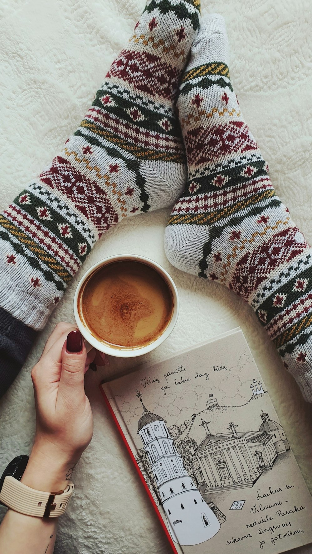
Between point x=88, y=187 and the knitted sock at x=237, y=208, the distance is 5.7 inches.
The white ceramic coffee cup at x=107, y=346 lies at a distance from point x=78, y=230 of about 4.9 inches.
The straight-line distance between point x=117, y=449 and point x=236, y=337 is 6.3 inches.
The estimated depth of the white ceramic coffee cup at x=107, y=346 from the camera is 14.4 inches.
